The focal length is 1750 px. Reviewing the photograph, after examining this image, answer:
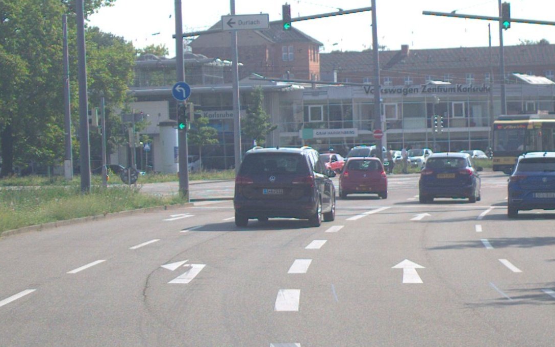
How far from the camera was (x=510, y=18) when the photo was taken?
5460cm

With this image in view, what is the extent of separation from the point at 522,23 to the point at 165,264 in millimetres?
31283

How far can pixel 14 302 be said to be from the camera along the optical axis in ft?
61.3

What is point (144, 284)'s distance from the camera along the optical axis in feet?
69.5

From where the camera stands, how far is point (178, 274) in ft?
76.3

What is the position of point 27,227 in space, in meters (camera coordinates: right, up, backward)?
(-4.86, -1.05, -34.04)

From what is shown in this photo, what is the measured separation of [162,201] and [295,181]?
36.4 ft

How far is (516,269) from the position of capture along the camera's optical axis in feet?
79.1

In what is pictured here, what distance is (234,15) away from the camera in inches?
2147

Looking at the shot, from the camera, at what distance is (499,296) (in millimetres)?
19613

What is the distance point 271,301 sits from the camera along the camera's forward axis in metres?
19.0

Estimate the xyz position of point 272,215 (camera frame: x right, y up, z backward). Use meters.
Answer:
(-0.11, -0.89, -37.84)

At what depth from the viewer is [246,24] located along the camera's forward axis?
180 ft

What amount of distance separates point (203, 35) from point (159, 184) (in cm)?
556

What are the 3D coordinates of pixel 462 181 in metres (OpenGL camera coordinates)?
(5.76, -0.27, -54.36)

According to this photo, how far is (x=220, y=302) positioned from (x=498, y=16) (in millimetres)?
37259
